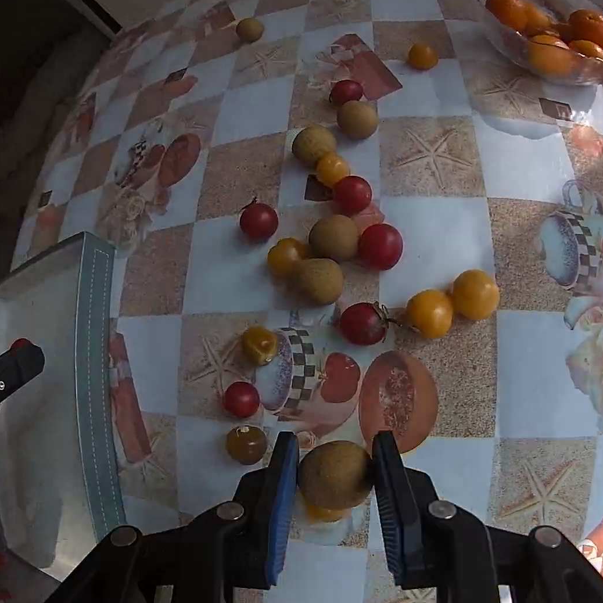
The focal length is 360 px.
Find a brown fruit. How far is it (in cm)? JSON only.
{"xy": [334, 236], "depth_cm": 17.2}
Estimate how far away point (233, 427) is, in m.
0.20
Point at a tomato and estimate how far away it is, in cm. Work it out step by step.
Location: (379, 244)
Edges: (358, 246), (402, 246)
Apparent size = 402 - 358 = 44 px
Actual size ≈ 2.2 cm
Depth = focal length * actual size / apparent size = 360 * 2.2 / 44 = 18.0 cm
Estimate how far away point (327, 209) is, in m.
0.20
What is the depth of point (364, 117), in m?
0.18
